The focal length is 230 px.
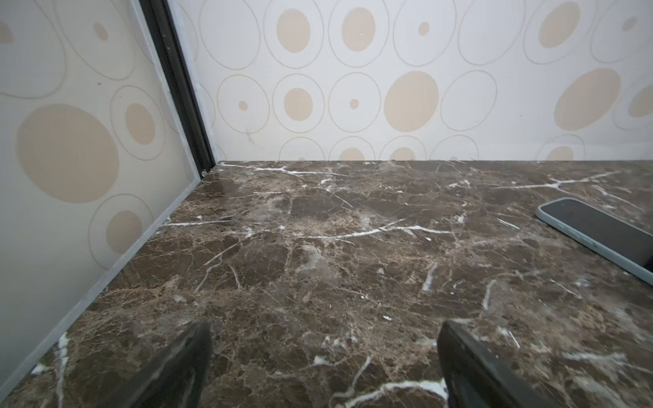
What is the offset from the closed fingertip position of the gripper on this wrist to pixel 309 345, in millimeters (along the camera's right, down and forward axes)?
(-11, 60, 97)

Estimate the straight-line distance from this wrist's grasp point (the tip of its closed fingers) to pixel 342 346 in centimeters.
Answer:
11.4

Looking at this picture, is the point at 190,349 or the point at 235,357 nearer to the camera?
the point at 190,349

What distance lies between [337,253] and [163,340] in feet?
0.589

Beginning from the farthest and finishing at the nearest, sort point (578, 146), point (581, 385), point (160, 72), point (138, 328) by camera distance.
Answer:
point (578, 146)
point (160, 72)
point (138, 328)
point (581, 385)

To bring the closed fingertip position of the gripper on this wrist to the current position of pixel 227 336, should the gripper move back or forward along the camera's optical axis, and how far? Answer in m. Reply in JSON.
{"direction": "forward", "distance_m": 0.104}

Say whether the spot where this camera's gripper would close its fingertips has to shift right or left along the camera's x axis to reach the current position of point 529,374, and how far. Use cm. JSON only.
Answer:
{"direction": "right", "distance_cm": 15.4}

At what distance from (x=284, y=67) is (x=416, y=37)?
239mm

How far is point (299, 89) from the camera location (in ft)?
1.452

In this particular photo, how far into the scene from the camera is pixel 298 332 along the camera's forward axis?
20.0 cm

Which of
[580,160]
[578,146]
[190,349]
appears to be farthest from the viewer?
[578,146]

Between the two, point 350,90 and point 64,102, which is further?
point 350,90

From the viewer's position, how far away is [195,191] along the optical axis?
15.24 inches

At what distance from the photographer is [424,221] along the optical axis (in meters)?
0.313

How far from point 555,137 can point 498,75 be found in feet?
0.627

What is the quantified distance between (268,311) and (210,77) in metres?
0.420

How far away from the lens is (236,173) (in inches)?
17.09

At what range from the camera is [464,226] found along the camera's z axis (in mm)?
305

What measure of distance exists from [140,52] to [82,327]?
0.369 metres

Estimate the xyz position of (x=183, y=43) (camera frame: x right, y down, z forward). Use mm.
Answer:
(-251, -267, 408)

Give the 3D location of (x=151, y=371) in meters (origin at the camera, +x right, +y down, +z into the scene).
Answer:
(-0.051, 0.046, 0.068)

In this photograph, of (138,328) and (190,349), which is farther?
(138,328)

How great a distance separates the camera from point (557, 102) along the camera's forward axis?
44.2cm

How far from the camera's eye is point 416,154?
1.647 feet

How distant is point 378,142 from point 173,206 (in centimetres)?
42.0

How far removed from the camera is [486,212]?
0.327 metres

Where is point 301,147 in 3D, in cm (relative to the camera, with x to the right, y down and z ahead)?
(-4.9, -11.4, 50.1)
